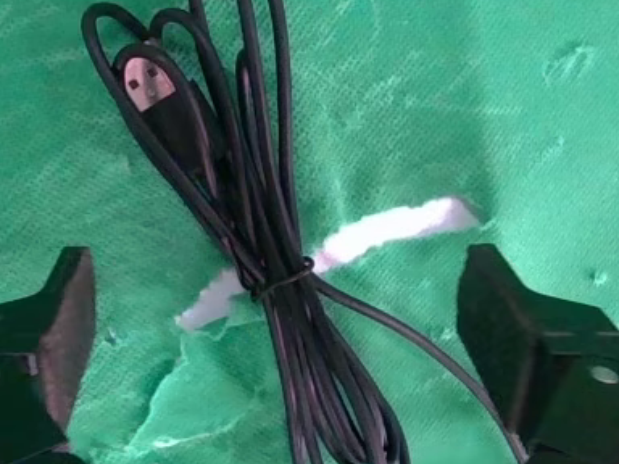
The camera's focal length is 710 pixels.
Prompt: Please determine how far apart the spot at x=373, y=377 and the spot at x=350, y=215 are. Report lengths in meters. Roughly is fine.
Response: about 0.05 meters

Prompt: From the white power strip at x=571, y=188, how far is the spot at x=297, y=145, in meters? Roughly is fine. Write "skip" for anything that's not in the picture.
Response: skip

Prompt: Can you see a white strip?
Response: yep

